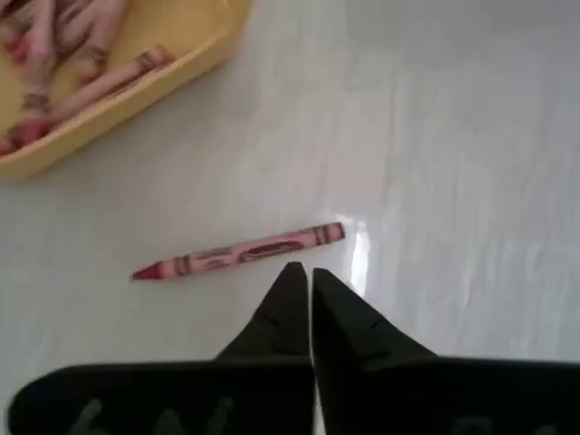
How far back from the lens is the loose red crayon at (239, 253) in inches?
around 6.6 in
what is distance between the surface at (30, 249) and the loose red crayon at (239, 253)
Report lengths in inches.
around 3.6 in
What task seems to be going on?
Picking up a crayon
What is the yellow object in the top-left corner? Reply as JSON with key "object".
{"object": "container"}
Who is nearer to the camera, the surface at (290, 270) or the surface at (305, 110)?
the surface at (290, 270)
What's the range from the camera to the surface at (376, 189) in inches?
around 7.3 in
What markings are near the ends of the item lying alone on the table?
It has dark bands around its wrapper near each end.
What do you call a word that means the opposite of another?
An antonym
